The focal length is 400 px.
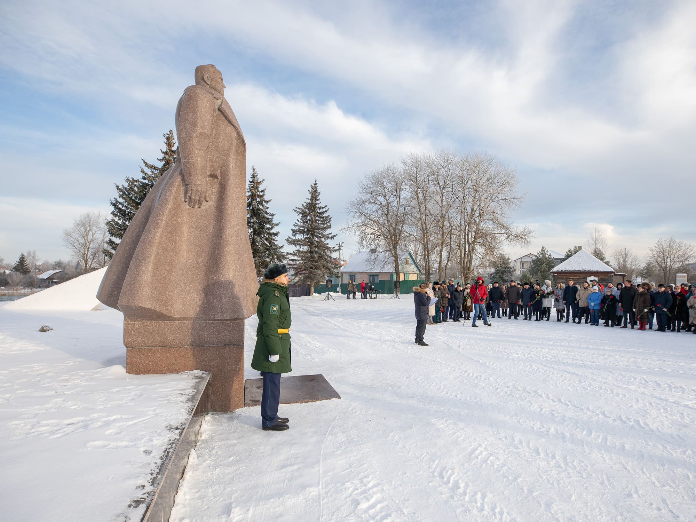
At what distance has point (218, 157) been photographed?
5083 millimetres

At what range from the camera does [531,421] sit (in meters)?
4.42

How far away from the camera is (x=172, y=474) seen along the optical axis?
8.99ft

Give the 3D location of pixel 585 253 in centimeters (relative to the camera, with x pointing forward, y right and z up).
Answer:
(3205, 1934, 63)

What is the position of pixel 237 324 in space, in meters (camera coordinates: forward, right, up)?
(4.78, -1.30, -0.75)

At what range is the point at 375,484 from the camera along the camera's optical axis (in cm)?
306

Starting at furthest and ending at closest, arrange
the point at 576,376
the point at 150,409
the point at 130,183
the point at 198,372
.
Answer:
the point at 130,183 → the point at 576,376 → the point at 198,372 → the point at 150,409

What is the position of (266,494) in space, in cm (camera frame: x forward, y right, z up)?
(293, -59, -170)

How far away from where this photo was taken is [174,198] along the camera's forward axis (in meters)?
4.67

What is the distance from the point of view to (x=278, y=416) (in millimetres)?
4412

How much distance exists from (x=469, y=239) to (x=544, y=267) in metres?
18.6

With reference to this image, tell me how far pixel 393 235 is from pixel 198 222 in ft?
115

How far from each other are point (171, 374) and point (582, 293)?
51.3 feet

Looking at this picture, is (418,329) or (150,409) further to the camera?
(418,329)

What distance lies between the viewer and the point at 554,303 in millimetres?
16616

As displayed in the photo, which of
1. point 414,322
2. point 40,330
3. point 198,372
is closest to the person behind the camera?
point 198,372

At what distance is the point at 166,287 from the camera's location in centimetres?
450

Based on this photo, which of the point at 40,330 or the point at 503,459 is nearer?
the point at 503,459

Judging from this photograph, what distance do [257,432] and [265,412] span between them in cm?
21

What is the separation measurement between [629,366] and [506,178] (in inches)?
1102

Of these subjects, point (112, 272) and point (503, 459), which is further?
point (112, 272)

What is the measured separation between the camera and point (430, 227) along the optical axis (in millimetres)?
35943

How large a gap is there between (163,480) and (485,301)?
15.1m
